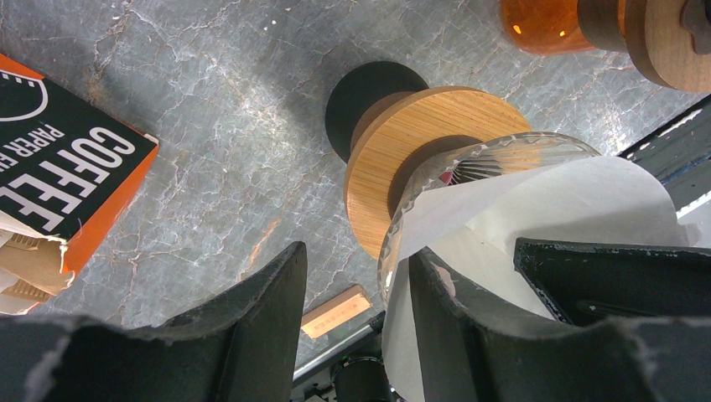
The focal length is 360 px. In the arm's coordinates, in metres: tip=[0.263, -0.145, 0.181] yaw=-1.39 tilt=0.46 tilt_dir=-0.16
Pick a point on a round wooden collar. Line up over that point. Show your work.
Round wooden collar: pixel (443, 112)
Going straight down, the gripper lands at: (346, 214)
Gap right in the picture ≈ 0.043 m
Gap up in the picture ≈ 0.047 m
Picture right, in the arm's axes = (cos(yaw), sin(yaw)) = (cos(-1.39), sin(-1.39)) = (0.180, -0.984)
Picture up, in the arm's axes = (-sin(yaw), cos(yaw)) = (0.984, 0.180)
Move = gap right · picture right + gap up · picture up = 0.043 · (0.180, -0.984) + 0.047 · (0.984, 0.180) = (0.054, -0.034) m
Goal = tip + move = (0.263, -0.145) + (0.054, -0.034) = (0.317, -0.179) m
Distance to move = √(0.054² + (-0.034)²) = 0.064 m
Lined up before the move (within 0.02 m)? 0.064 ≥ 0.02, so no
